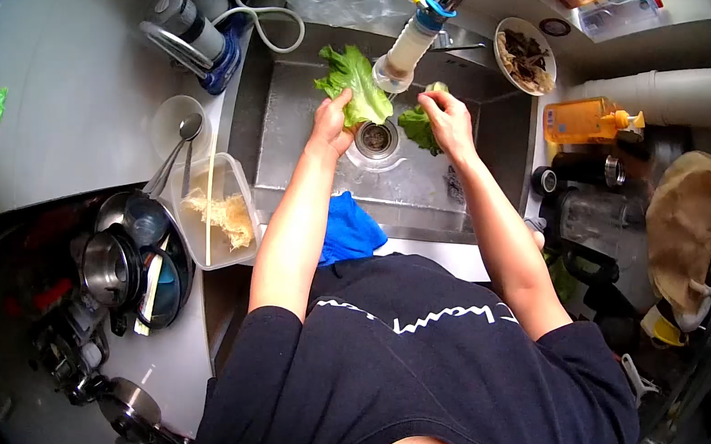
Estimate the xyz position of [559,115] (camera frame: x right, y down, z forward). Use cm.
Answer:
(44.1, -22.4, 45.2)

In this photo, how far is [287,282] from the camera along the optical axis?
0.31 m

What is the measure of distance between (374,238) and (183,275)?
344 millimetres

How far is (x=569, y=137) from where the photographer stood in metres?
0.47

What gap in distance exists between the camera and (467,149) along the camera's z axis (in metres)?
0.35

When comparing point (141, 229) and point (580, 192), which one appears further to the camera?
point (580, 192)

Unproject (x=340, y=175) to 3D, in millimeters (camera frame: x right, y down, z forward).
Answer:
(-38, -113, 680)

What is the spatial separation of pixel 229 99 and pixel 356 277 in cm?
36.2

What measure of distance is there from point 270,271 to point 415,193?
498 mm

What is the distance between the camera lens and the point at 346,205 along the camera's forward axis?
468 mm

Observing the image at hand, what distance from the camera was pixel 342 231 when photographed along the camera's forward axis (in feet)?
1.53

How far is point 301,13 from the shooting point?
1.245ft

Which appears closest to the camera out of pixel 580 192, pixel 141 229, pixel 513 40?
pixel 141 229

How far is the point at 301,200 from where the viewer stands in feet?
1.15

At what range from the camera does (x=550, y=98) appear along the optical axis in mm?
511

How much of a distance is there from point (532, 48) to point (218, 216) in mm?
713

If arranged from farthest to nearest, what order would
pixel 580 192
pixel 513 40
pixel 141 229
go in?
pixel 580 192
pixel 513 40
pixel 141 229

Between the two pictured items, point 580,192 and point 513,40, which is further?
point 580,192

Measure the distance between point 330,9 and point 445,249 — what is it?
496mm

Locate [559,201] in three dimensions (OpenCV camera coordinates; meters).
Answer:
(0.448, -0.039, 0.495)

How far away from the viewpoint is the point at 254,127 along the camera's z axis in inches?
23.44

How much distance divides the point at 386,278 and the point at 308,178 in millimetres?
165
